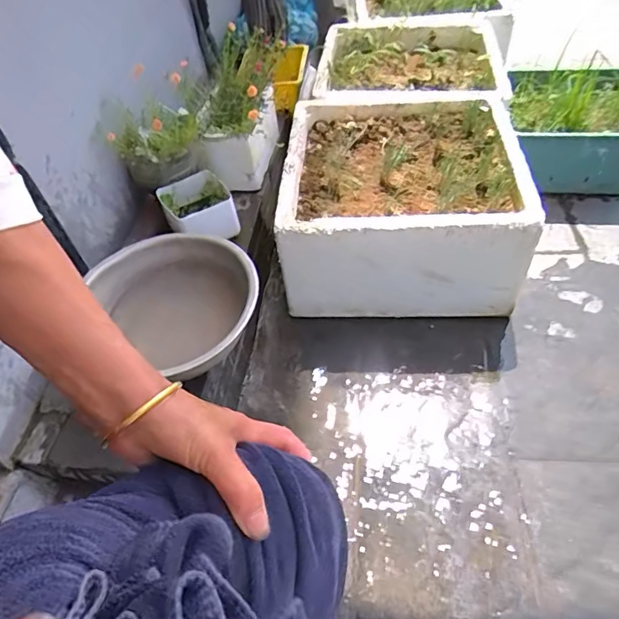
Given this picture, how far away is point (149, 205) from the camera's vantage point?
4.205ft

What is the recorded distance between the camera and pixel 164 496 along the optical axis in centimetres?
29.2

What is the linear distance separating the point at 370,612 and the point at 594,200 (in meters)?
1.157

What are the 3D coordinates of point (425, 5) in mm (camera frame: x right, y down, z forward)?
(408, -1070, 1709)

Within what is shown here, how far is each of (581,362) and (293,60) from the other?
3.739 feet

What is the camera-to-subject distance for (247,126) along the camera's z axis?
1105 millimetres

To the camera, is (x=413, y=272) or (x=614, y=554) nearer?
(x=614, y=554)

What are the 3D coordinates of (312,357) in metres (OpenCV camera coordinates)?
(0.007, 0.117, 1.178)

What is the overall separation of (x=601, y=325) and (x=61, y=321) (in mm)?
1153

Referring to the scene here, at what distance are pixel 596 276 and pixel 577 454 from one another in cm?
47.0

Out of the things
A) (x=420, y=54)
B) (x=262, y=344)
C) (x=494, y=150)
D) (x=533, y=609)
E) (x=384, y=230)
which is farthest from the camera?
(x=420, y=54)

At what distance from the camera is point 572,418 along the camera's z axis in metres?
0.979

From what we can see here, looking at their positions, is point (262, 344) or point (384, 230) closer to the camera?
point (384, 230)

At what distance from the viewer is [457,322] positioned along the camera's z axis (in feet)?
3.812

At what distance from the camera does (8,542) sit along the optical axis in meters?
0.201

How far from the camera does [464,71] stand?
1.392 m

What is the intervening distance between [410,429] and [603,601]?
412 millimetres

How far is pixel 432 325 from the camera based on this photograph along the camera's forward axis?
1166 millimetres

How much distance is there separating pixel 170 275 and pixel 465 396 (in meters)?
0.700

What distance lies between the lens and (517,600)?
2.615 feet

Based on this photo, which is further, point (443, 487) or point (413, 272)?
point (413, 272)

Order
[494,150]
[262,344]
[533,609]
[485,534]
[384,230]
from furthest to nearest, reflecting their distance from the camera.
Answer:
1. [262,344]
2. [494,150]
3. [384,230]
4. [485,534]
5. [533,609]

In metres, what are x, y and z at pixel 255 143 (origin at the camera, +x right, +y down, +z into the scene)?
(-0.129, -0.397, 1.159)
